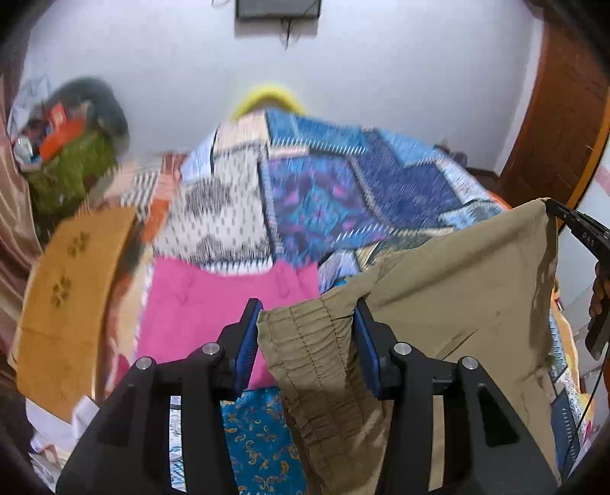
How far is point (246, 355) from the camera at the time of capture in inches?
3.23

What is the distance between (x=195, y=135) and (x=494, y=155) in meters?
2.473

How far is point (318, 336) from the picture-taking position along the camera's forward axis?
0.113m

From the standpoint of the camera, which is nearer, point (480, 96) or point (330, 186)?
point (330, 186)

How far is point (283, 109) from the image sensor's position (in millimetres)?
1132

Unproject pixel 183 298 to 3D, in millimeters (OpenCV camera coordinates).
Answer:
(-173, 74, 289)

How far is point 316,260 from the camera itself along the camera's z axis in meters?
0.323

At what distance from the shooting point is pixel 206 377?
0.199 ft

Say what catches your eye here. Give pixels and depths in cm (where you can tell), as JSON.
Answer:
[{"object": "wooden board", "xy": [65, 289]}, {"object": "gathered elastic waistband", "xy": [305, 343], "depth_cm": 11.1}]

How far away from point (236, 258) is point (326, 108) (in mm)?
1153

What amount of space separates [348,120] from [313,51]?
0.479 meters

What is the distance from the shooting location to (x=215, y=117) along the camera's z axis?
1.078 m

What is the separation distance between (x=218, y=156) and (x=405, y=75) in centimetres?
127.2

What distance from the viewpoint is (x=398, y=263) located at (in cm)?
15.1

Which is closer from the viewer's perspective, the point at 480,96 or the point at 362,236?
the point at 362,236

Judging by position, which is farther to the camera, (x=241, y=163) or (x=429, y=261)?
(x=241, y=163)

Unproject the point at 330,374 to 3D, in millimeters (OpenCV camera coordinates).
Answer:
(12, 65, 104)

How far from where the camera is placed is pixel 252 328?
9.8cm
